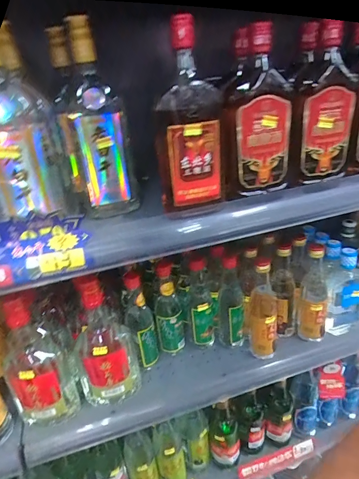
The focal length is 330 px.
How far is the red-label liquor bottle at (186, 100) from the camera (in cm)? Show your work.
Edge pixels: (186, 12), (189, 208)
Actual span ≈ 25.9 cm
Span in pixels = √((189 − 186)² + (208 − 12)²) = 196 px
Distance = focal length × actual span / span in pixels = 330 × 25.9 / 196 = 43.6 cm
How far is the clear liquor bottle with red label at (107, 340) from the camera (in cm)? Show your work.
Edge pixels: (86, 276), (114, 402)
Actual span ≈ 23.1 cm
Span in pixels = √((114 − 86)² + (402 − 276)²) = 129 px
Distance = focal length × actual span / span in pixels = 330 × 23.1 / 129 = 59.1 cm
